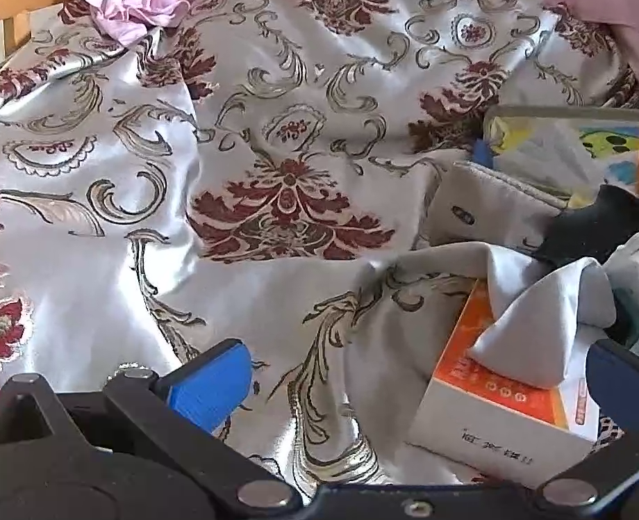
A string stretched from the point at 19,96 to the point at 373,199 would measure three hundred thirty-three millimetres.
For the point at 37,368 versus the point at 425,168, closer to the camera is the point at 37,368.
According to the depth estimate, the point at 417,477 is two hundred seven millimetres from the camera.
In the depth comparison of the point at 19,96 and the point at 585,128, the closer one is the point at 19,96.
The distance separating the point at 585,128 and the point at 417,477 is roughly five hundred nine millimetres.
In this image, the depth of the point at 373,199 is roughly four hundred forty-one millimetres.
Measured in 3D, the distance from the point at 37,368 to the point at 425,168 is three hundred sixty-four millimetres.
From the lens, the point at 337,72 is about five hundred seventy-five millimetres away.
